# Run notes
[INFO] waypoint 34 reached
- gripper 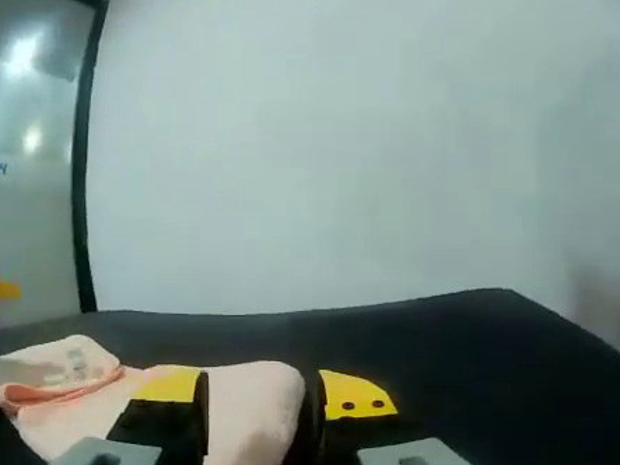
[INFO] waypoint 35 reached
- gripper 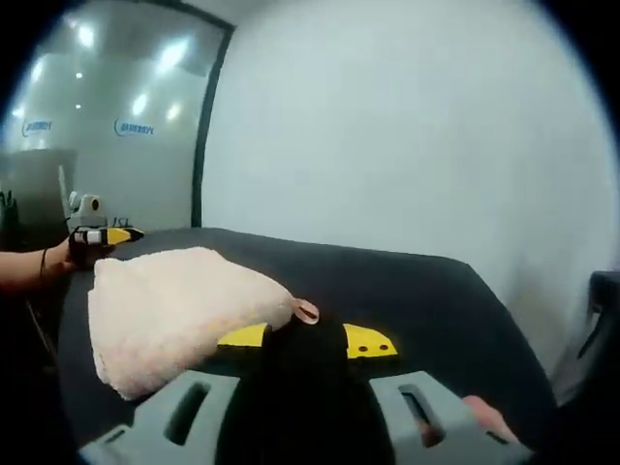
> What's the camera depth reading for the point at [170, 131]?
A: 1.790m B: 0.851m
B
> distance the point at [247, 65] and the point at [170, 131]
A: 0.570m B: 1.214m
A
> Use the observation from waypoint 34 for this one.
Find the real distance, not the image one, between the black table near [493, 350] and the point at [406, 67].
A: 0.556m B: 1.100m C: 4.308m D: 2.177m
A
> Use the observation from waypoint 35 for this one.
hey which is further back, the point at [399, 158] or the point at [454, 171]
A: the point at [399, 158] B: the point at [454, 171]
A
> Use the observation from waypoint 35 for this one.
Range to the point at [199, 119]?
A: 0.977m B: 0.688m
A
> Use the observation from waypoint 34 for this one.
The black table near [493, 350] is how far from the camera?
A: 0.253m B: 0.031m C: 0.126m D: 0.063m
A
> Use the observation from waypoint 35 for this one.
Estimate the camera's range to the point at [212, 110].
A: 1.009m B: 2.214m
A
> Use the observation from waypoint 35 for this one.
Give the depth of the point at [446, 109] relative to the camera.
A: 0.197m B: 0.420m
B
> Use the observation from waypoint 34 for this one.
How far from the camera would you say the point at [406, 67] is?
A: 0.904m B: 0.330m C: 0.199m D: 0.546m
D
